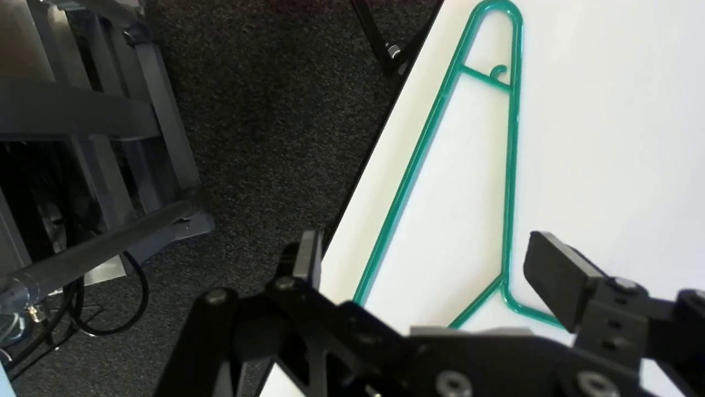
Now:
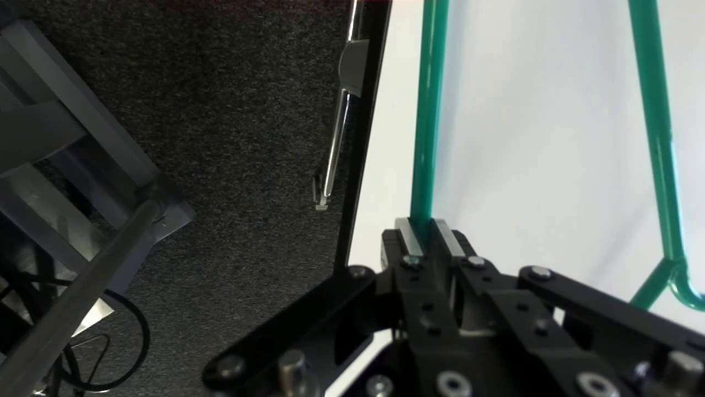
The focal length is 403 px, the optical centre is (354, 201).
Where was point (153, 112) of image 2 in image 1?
[215, 137]
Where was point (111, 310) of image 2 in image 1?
[123, 273]
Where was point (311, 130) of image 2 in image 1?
[333, 190]
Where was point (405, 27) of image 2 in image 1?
[415, 77]
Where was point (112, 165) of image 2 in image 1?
[166, 166]
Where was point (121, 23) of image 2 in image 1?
[219, 67]
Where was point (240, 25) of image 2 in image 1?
[306, 94]
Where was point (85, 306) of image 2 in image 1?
[122, 243]
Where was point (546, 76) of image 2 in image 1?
[488, 129]
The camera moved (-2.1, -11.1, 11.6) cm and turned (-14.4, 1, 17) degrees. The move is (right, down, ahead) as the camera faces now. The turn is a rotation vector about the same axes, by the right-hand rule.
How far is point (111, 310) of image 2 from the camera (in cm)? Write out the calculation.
Same point in image 1: (123, 273)
Lens distortion: small
With the camera's turn undone = (123, 273) rotated by (14.4, -1, -17) degrees = (137, 236)
Disparity in y = 236 - 310 = -74 px
Pixels from centre = 236 - 201 = 35 px
Depth = (focal length × move down - pixels from centre × move ahead) / disparity = (403 × (-11.1) - 35 × 11.6) / (-74) = (-4473.3 - 406) / (-74) = -4879.3 / (-74) = 65.9 cm
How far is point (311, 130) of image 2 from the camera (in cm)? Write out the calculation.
Same point in image 1: (333, 190)
Lens distortion: small
With the camera's turn undone = (333, 190) rotated by (14.4, -1, -17) degrees = (307, 95)
Disparity in y = 95 - 130 = -35 px
Pixels from centre = 95 - 201 = -106 px
Depth = (focal length × move down - pixels from centre × move ahead) / disparity = (403 × (-11.1) - (-106) × 11.6) / (-35) = (-4473.3 - (-1229.6)) / (-35) = -3243.7 / (-35) = 92.7 cm
